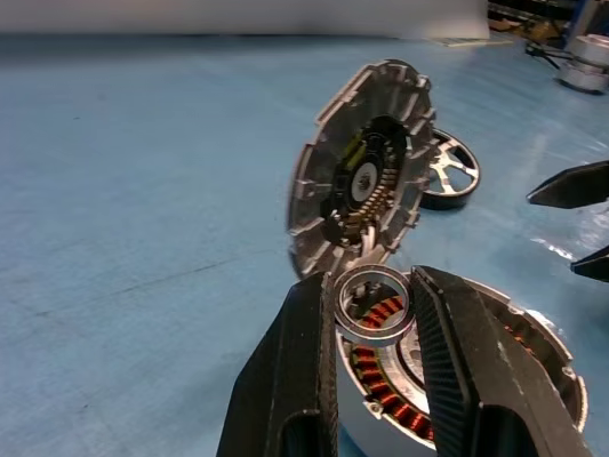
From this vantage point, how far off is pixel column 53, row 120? It's 13.5 inches away.
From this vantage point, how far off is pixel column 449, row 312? It's 3.1 inches away.
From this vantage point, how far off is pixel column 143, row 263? It's 9.1 inches away.
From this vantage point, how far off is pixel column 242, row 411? It's 2.6 inches away.
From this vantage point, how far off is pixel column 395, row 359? It's 6.5 inches away.
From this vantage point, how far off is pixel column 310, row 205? It's 5.7 inches away.
